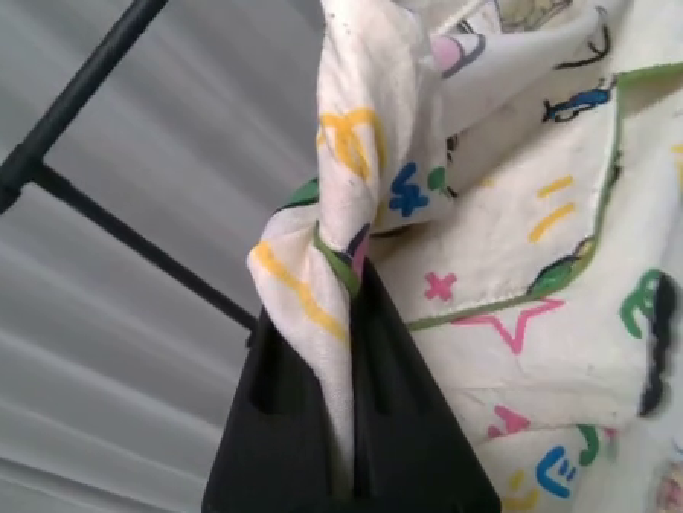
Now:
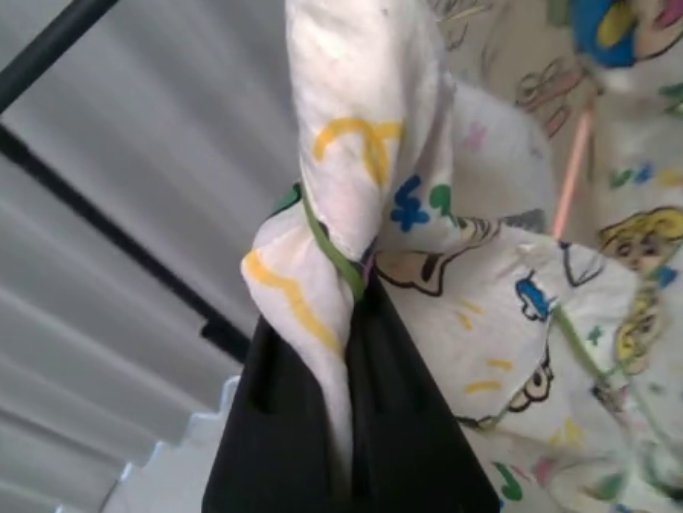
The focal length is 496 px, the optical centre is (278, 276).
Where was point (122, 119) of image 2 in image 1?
[138, 169]
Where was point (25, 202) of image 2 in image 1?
[55, 261]
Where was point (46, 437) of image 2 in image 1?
[97, 498]
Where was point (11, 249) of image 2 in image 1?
[46, 309]
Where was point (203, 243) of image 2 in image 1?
[227, 278]
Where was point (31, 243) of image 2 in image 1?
[64, 300]
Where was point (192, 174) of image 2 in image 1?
[209, 212]
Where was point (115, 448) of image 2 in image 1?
[166, 500]
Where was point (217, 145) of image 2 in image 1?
[228, 181]
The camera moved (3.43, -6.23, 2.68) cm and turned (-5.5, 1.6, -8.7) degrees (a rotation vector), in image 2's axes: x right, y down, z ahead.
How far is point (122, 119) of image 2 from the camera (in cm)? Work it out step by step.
In image 1: (138, 169)
Lens distortion: small
Without the rotation = (138, 169) rotated by (5.5, -1.6, 8.7) degrees = (141, 95)
Disparity in y = 95 - 119 = -24 px
Pixels from centre = 95 - 276 = -181 px
Depth = (focal length · move down - pixels from centre · move ahead) / disparity = (496 · (-6.23) - (-181) · 2.68) / (-24) = (-3090.08 - (-485.08)) / (-24) = -2605 / (-24) = 108.5 cm
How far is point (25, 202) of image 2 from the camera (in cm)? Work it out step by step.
In image 1: (55, 261)
Lens distortion: small
Without the rotation = (55, 261) rotated by (5.5, -1.6, 8.7) degrees = (44, 177)
Disparity in y = 177 - 202 = -25 px
Pixels from centre = 177 - 276 = -99 px
Depth = (focal length · move down - pixels from centre · move ahead) / disparity = (496 · (-6.23) - (-99) · 2.68) / (-25) = (-3090.08 - (-265.32)) / (-25) = -2824.76 / (-25) = 113.0 cm
